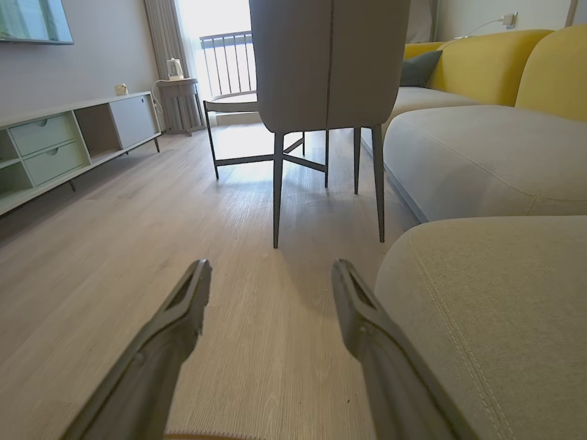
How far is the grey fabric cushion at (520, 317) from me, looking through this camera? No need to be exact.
About 31 centimeters
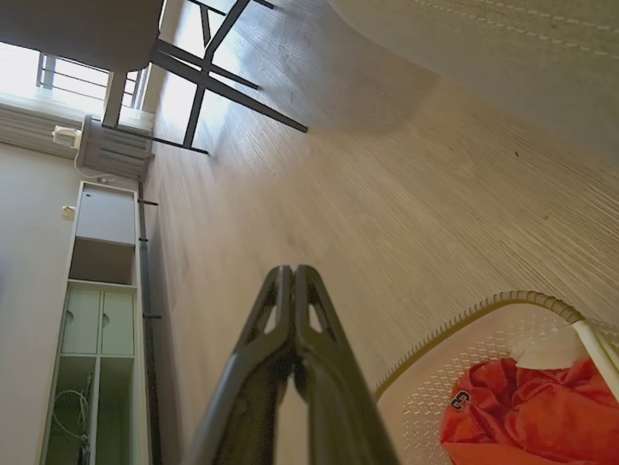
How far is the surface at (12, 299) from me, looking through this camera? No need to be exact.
About 229 centimeters
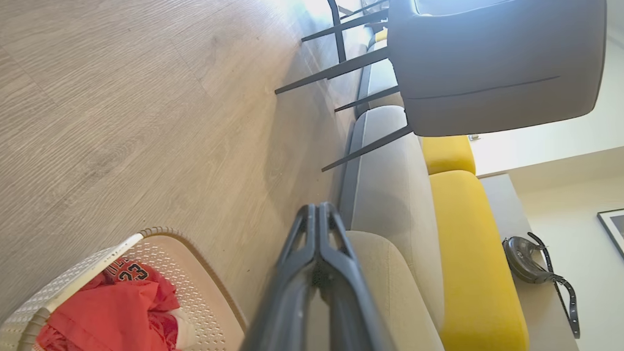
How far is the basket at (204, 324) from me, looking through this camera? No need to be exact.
About 50 centimeters
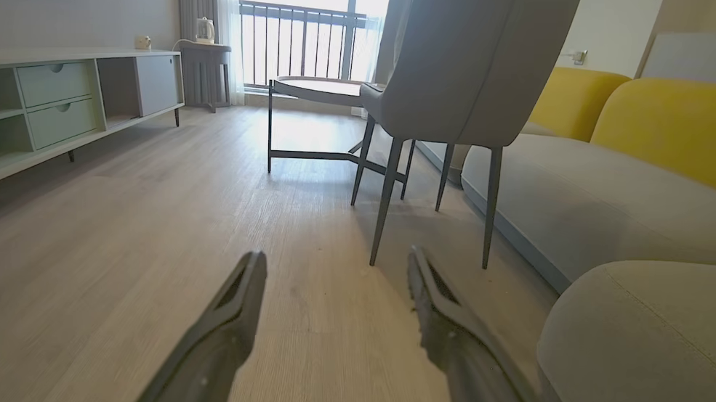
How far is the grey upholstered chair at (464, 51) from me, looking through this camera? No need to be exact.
About 89 centimeters
